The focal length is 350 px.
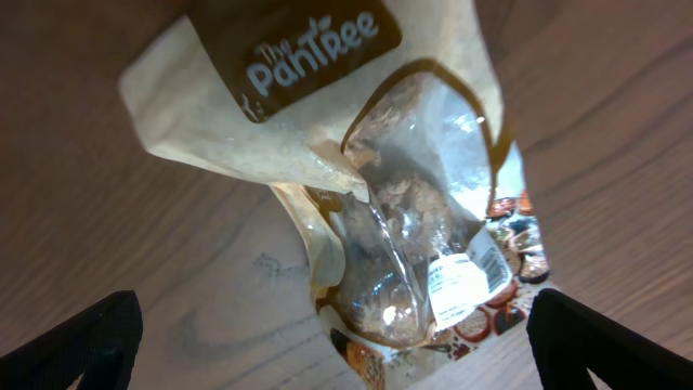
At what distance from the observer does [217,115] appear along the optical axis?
133 millimetres

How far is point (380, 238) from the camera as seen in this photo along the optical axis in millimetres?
168

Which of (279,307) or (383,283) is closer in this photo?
(383,283)

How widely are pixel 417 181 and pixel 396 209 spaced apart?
0.053 ft

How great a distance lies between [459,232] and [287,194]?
0.09 metres

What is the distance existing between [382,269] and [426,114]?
0.245ft

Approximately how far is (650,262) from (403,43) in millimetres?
199

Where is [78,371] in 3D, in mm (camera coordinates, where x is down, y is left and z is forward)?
(37, 55, 72)

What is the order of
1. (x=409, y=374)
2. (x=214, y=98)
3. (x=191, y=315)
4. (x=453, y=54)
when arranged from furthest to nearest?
(x=191, y=315) > (x=409, y=374) > (x=453, y=54) > (x=214, y=98)

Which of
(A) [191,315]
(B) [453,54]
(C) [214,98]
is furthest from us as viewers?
(A) [191,315]

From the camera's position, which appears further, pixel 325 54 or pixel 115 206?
pixel 115 206

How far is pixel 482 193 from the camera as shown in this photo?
176 millimetres

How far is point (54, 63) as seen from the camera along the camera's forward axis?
0.16m

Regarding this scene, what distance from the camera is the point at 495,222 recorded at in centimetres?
18.2

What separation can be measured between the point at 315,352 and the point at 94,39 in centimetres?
20.4

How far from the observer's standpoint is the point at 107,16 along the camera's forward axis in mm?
156

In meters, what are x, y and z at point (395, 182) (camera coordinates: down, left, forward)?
(-0.005, -0.024, 0.160)

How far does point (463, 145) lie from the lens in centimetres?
16.7

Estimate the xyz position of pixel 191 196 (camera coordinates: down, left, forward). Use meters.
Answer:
(0.002, 0.080, 0.184)

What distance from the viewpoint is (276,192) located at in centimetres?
17.7

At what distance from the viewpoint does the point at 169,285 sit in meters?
0.20

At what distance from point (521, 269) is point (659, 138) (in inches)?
3.89
